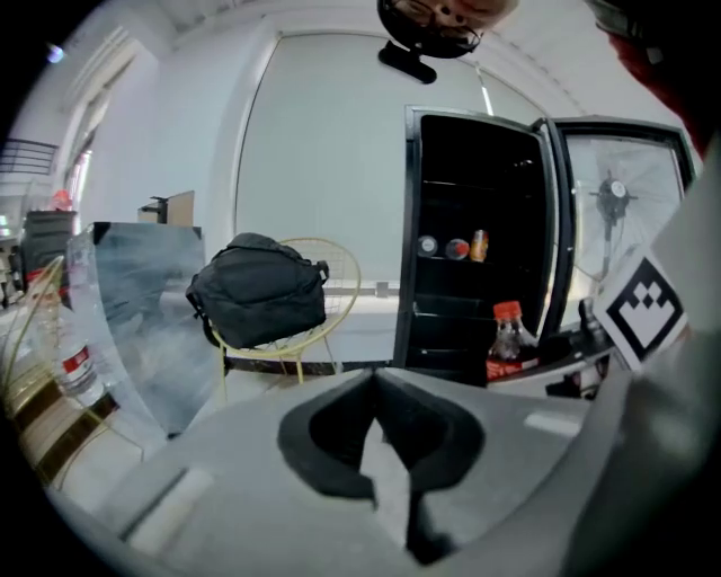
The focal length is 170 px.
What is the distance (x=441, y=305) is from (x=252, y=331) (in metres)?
0.599

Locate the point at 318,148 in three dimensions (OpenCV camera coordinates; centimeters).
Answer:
(-27.2, -78.9, 80.6)

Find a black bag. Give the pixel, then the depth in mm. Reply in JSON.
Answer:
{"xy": [260, 294], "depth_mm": 381}

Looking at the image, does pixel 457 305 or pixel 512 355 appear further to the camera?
pixel 457 305

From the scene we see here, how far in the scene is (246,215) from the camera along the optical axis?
0.843 m

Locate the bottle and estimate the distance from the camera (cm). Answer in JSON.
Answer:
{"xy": [507, 343], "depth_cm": 14.1}

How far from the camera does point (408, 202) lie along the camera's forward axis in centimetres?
34.1

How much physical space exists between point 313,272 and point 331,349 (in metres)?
0.508

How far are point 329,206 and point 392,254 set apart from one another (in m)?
0.449

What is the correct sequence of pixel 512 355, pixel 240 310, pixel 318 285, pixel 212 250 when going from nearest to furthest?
pixel 512 355 → pixel 240 310 → pixel 318 285 → pixel 212 250

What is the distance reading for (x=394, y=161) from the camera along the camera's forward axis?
0.869 m

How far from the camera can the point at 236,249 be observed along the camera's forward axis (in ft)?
1.770

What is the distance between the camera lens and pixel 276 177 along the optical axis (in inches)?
32.17

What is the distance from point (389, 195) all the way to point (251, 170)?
2.757ft

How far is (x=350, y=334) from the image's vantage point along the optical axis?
82.9cm

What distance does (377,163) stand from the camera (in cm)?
86.2

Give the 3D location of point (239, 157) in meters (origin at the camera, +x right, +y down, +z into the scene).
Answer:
(-0.774, -0.784, 0.751)

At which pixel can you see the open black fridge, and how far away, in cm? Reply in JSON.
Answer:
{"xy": [472, 248], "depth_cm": 57.3}

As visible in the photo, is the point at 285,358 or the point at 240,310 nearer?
the point at 240,310

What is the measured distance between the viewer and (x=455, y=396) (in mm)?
64
